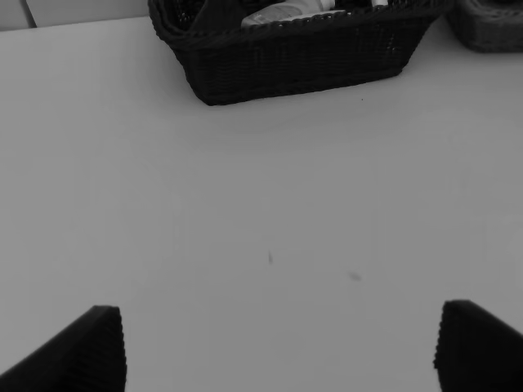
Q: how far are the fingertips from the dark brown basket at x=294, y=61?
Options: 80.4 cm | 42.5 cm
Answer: 42.5 cm
